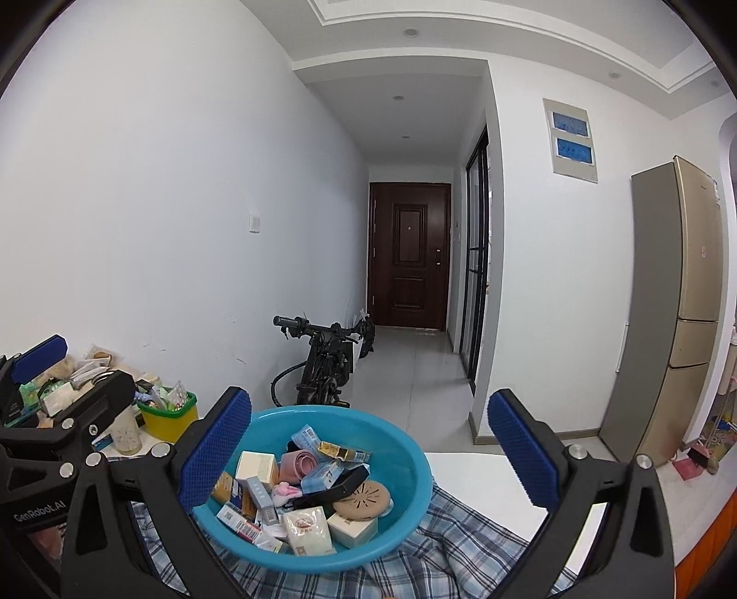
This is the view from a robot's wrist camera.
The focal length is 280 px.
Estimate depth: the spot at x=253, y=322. Around 4.5 ft.
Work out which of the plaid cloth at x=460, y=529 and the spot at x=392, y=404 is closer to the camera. The plaid cloth at x=460, y=529, by the look of it.
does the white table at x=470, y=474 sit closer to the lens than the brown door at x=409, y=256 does Yes
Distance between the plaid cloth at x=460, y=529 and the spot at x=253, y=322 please Looks like 4.4 ft.
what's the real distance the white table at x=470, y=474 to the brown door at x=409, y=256 Just about 12.3 ft.
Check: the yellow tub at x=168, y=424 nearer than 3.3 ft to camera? Yes
